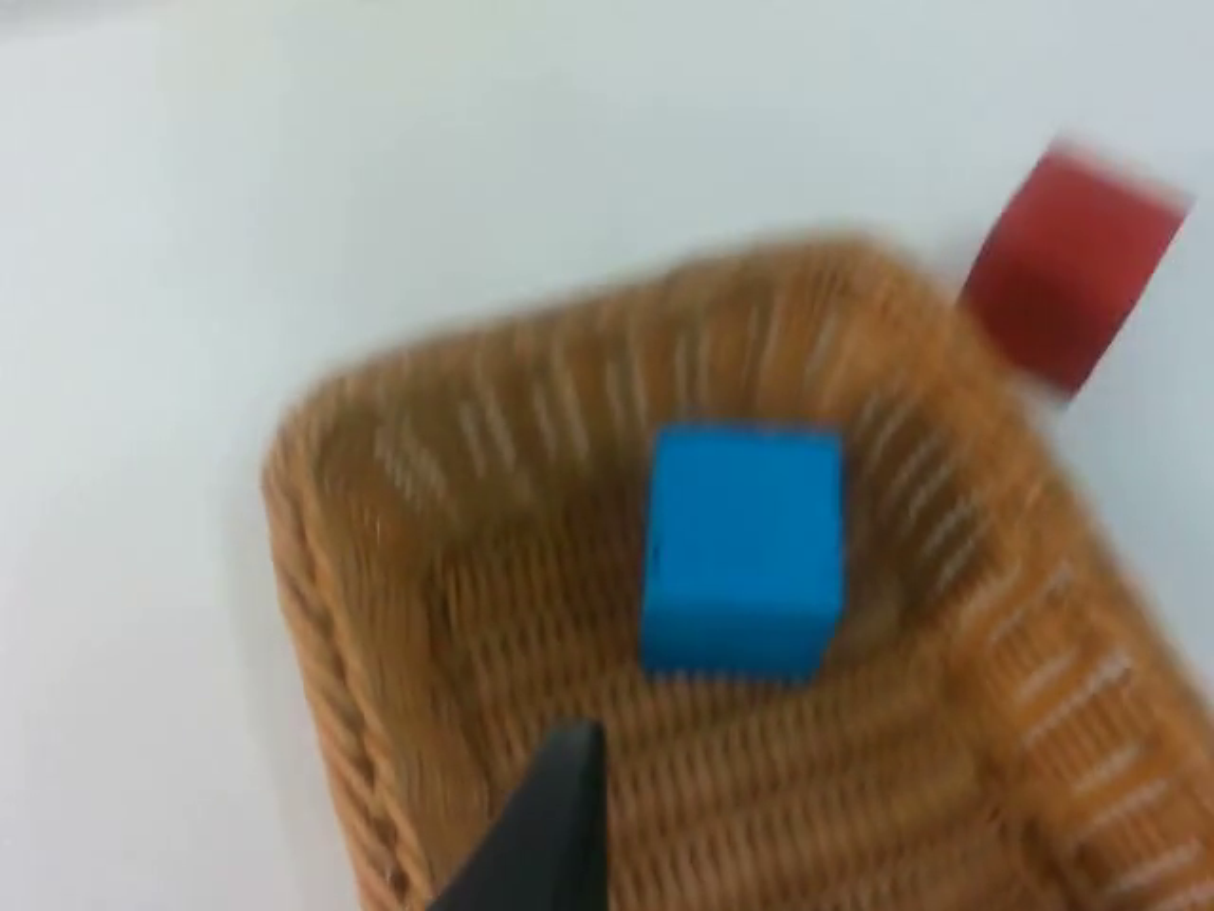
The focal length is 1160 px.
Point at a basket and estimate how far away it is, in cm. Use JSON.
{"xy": [306, 498], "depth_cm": 29.5}
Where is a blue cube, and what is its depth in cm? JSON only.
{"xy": [744, 551], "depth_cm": 29.4}
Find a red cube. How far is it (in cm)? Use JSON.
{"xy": [1070, 264], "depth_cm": 35.5}
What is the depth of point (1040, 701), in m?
0.31
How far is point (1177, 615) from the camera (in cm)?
35.7
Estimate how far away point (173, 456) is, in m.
0.38
